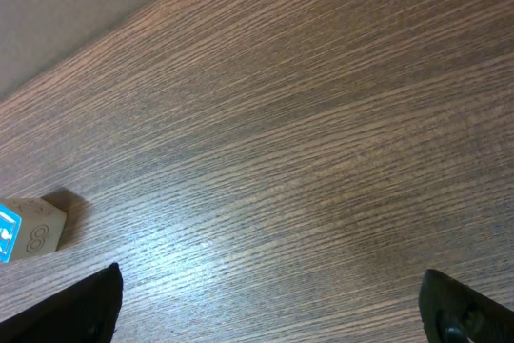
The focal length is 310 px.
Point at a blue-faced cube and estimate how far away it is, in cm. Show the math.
Pixel: (22, 229)
Edge pixels: (22, 198), (22, 258)
Apparent size = 258 − 198 = 60 px
Real size ≈ 3.6 cm
Depth = focal length × real size ÷ apparent size = 310 × 3.6 ÷ 60 = 18.6 cm
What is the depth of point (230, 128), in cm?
17.6
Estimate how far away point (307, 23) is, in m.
0.167
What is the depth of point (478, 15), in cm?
14.6
